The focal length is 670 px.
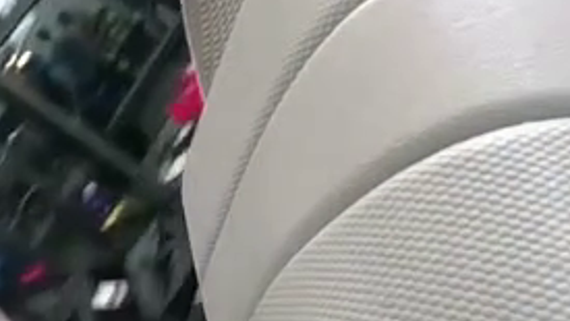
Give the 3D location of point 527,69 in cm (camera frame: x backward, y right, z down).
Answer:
(-8.9, 2.9, -1.1)

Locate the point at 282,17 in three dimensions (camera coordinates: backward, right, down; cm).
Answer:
(-11.8, -0.1, -2.4)

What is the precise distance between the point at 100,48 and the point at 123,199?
85.9 cm

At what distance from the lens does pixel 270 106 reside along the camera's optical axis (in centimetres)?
11.7

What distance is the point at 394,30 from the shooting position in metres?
0.099

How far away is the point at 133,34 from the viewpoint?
387.7 centimetres

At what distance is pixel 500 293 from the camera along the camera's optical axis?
0.241ft

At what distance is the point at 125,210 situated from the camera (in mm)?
3610

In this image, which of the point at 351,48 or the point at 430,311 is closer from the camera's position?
the point at 430,311

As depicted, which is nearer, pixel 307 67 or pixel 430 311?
pixel 430 311

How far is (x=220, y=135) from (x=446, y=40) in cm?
4.8

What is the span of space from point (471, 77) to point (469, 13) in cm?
1.1

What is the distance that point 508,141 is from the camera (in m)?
0.081

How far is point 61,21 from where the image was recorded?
3.699 metres

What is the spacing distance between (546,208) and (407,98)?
0.024 m

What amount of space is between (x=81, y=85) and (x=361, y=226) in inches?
149.02

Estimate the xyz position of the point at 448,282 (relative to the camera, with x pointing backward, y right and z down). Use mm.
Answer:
(-76, 18, 14)

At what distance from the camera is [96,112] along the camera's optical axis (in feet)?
12.071

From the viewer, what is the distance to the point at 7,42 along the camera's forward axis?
3535 millimetres

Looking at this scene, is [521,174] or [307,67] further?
[307,67]
